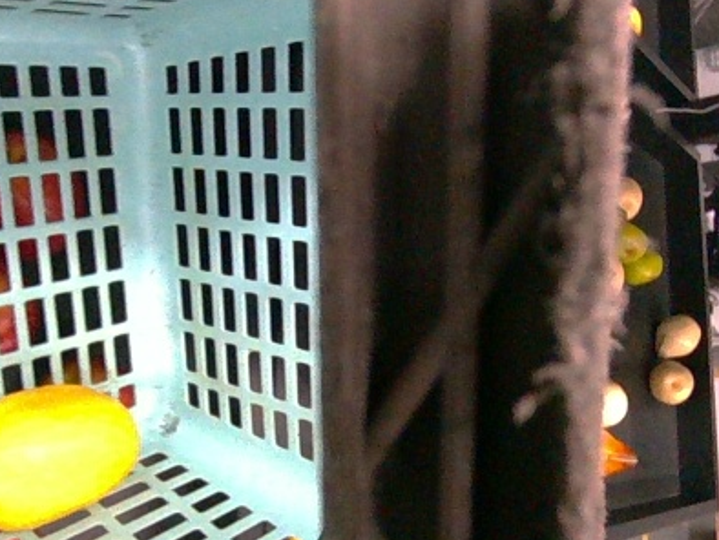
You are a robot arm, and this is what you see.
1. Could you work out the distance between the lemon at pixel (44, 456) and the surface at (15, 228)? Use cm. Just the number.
9.7
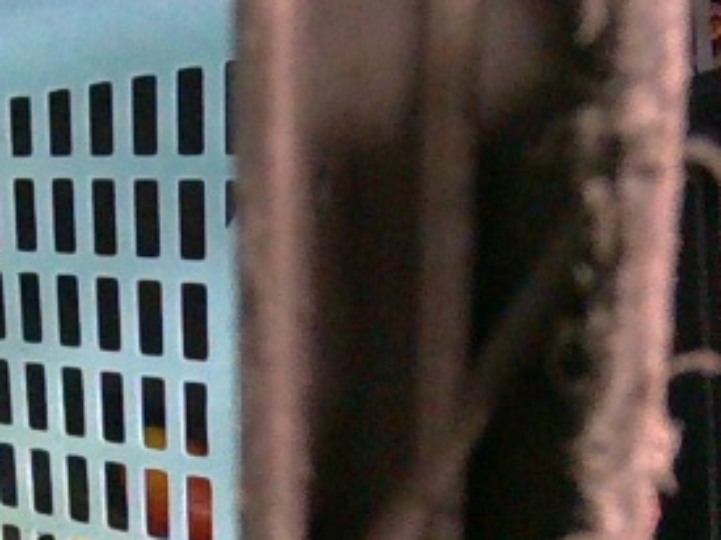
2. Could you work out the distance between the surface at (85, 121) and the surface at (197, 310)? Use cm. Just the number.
6.1
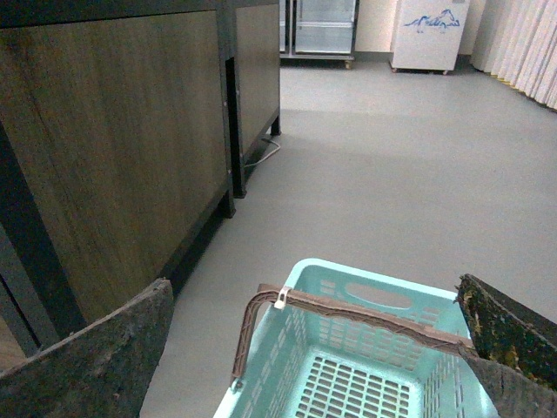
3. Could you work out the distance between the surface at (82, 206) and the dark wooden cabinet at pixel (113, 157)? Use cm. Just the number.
9.4
